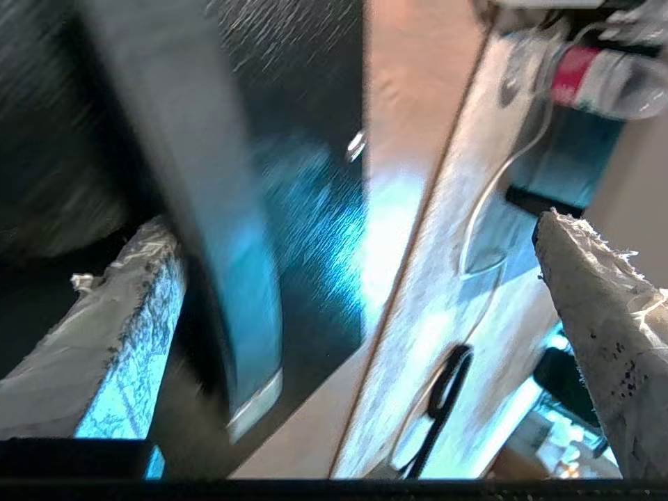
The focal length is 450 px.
> What distance is the spot at (376, 66) from the camera at in cm?
40.7
> If I'm looking through this camera, how far away is the spot at (443, 183) in cm?
58.4
> am i right that the spot at (644, 24) is further from camera than the spot at (538, 35)
no
> Quick one: the spot at (570, 65) or the spot at (488, 272), which is farther out from the camera?
spot at (488, 272)
> Tell me how far into the scene the spot at (523, 62) sits, measured from the camera. (Unit: cm)
57.1
> If you measured straight from the spot at (488, 272) to the spot at (538, 35) with a ruler, what would you get in cm?
41.1
